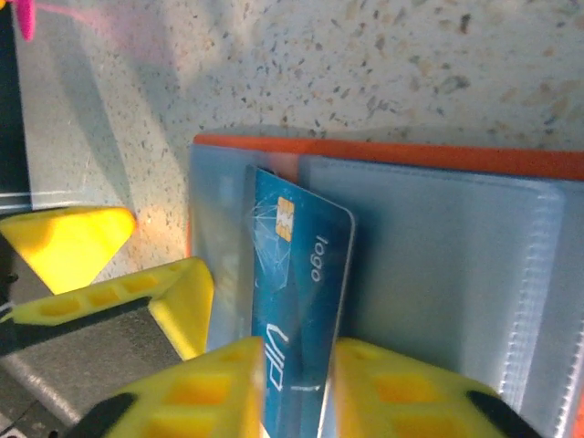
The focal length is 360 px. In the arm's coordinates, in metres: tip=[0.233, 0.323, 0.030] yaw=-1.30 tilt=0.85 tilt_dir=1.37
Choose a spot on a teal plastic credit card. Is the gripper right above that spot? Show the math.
Teal plastic credit card: pixel (297, 275)
Spot straight below the gripper: (317, 346)
Gap right in the picture: about -0.007 m
Gap up in the picture: about 0.019 m
Picture right, in the arm's axes = (cos(yaw), sin(yaw)) = (cos(-1.30), sin(-1.30)) = (0.267, -0.964)
Picture up, in the arm's axes = (-sin(yaw), cos(yaw)) = (0.964, 0.267)
Move = gap right * picture right + gap up * picture up = -0.007 * (0.267, -0.964) + 0.019 * (0.964, 0.267) = (0.016, 0.012) m
Target = tip + move = (0.233, 0.323) + (0.016, 0.012) = (0.249, 0.335) m
Distance to move = sqrt(0.016^2 + 0.012^2) = 0.02000 m
Lined up (within 0.02 m)? 0.02000 >= 0.02, so no
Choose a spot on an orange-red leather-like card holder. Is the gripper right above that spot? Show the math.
Orange-red leather-like card holder: pixel (411, 158)
Spot straight below the gripper: (317, 346)
Gap right in the picture: about 0.021 m
Gap up in the picture: about 0.050 m
Picture right, in the arm's axes = (cos(yaw), sin(yaw)) = (cos(-1.30), sin(-1.30)) = (0.267, -0.964)
Picture up, in the arm's axes = (-sin(yaw), cos(yaw)) = (0.964, 0.267)
Move = gap right * picture right + gap up * picture up = 0.021 * (0.267, -0.964) + 0.050 * (0.964, 0.267) = (0.054, -0.007) m
Target = tip + move = (0.233, 0.323) + (0.054, -0.007) = (0.287, 0.316) m
Distance to move = sqrt(0.054^2 + (-0.007)^2) = 0.054 m
Lined up (within 0.02 m)? 0.054 >= 0.02, so no
